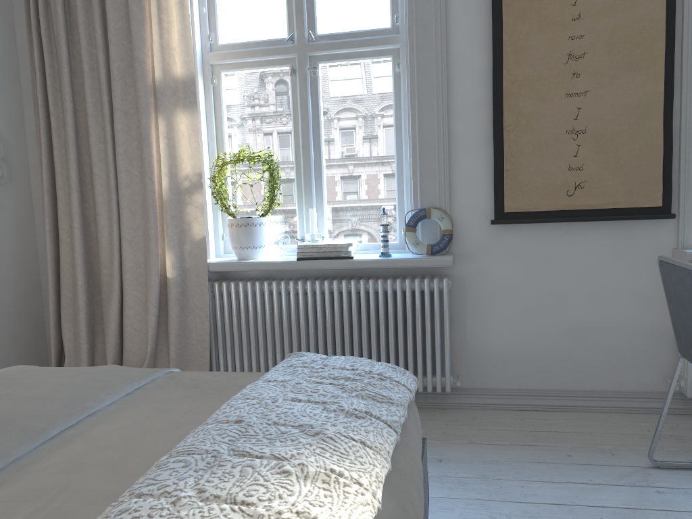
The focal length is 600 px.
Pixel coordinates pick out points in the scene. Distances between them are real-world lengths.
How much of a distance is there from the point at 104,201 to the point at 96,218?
0.32 feet

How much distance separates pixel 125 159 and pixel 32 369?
1363mm

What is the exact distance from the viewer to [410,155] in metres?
2.86

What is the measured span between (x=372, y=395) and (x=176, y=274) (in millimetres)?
1781

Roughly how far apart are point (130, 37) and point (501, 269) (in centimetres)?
207

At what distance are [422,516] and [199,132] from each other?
241 centimetres

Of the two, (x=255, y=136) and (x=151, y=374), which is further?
(x=255, y=136)

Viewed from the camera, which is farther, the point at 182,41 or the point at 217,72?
the point at 217,72

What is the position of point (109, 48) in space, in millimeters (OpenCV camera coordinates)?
(-1107, -1038, 2807)

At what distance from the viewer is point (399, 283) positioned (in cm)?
280

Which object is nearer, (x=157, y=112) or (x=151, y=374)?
(x=151, y=374)

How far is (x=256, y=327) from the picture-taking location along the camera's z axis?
301 cm

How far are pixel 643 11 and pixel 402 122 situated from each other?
44.4 inches

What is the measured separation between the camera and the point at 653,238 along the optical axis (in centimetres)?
270

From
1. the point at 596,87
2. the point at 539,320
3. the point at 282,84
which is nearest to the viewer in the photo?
the point at 596,87

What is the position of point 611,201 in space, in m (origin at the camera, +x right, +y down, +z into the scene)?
(1.19, -0.31, 2.68)

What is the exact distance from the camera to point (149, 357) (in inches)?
113

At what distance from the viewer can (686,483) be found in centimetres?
208

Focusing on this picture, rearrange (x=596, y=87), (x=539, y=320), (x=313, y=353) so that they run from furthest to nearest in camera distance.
(x=539, y=320), (x=596, y=87), (x=313, y=353)

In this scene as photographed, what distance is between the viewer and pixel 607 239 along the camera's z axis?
2.74 meters

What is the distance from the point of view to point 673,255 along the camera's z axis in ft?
8.78

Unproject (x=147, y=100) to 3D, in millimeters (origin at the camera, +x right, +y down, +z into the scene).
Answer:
(-925, -794, 2795)

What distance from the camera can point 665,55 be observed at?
257cm
